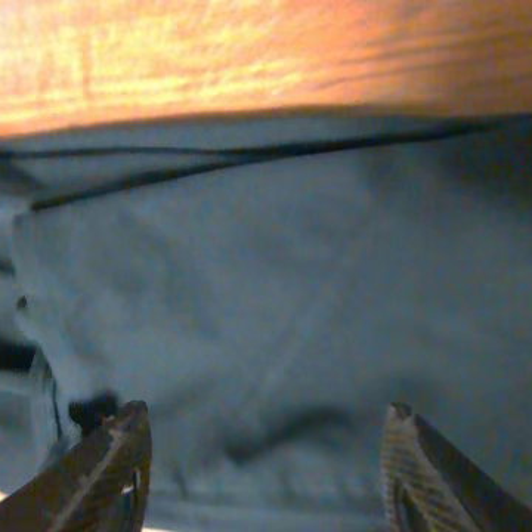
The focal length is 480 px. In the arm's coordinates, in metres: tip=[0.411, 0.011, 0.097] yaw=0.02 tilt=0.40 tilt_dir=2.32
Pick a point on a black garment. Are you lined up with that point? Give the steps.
Black garment: pixel (277, 274)
Spot straight below the gripper: (335, 322)
Offset right in the picture ≈ -0.024 m
Offset up in the picture ≈ 0.017 m
Picture right, in the arm's axes = (cos(yaw), sin(yaw)) = (cos(0.02), sin(0.02)) = (1.000, 0.020)
Picture up, in the arm's axes = (-sin(yaw), cos(yaw)) = (-0.020, 1.000)
Move = offset right × picture right + offset up × picture up = -0.024 × (1.000, 0.020) + 0.017 × (-0.020, 1.000) = (-0.024, 0.017) m
Goal = tip + move = (0.411, 0.011) + (-0.024, 0.017) = (0.387, 0.028) m
Length of the move = √((-0.024)² + 0.017²) = 0.029 m
Lined up (within 0.02 m)? 0.029 ≥ 0.02, so no
